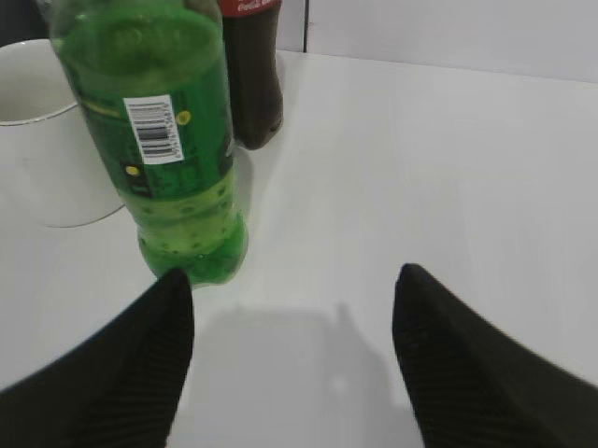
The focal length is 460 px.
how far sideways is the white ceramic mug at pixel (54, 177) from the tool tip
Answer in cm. left: 12.5 cm
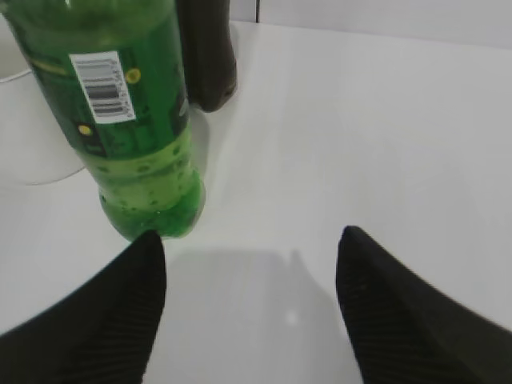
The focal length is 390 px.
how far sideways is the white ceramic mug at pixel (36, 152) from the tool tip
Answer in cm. left: 12.3 cm
